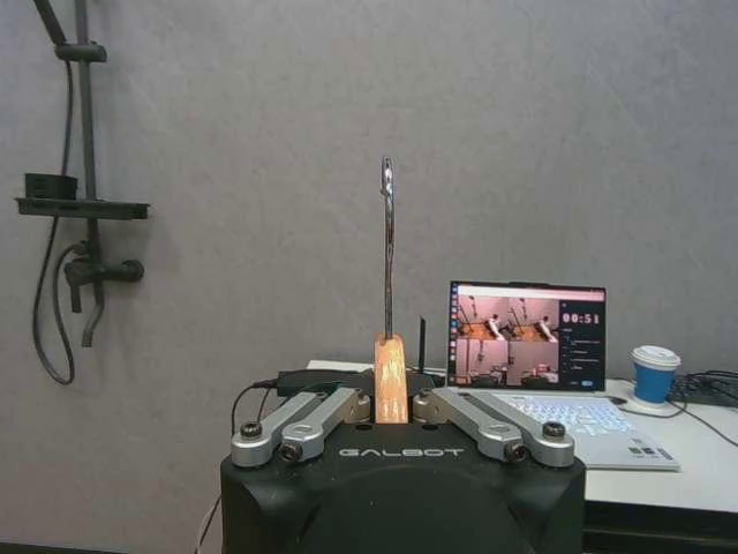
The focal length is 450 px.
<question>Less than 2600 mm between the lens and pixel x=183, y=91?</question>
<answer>yes</answer>
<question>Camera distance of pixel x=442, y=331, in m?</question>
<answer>about 1.204 m</answer>
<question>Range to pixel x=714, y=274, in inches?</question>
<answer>about 44.6 in</answer>
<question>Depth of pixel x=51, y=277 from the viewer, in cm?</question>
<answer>about 124.5 cm</answer>
